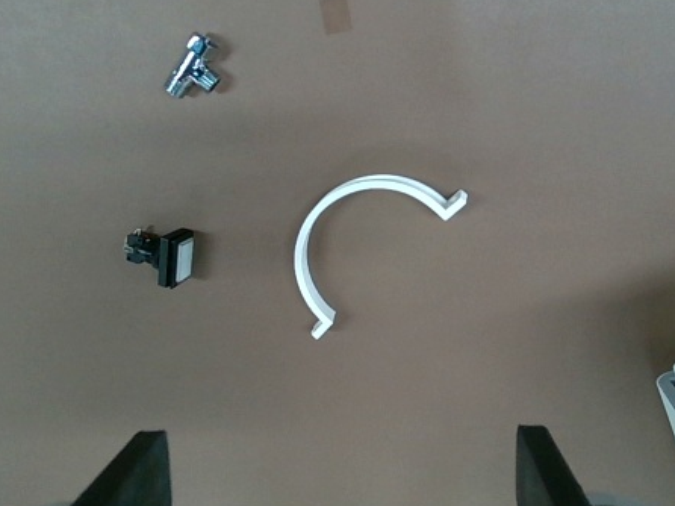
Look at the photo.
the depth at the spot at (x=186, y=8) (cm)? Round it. 51 cm
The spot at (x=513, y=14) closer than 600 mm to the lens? Yes
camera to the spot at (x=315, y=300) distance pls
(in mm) 567 mm
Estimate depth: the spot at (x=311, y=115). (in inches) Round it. 21 in
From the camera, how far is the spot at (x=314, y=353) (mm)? 605 mm
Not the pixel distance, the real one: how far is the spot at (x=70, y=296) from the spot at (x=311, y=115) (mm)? 315 mm
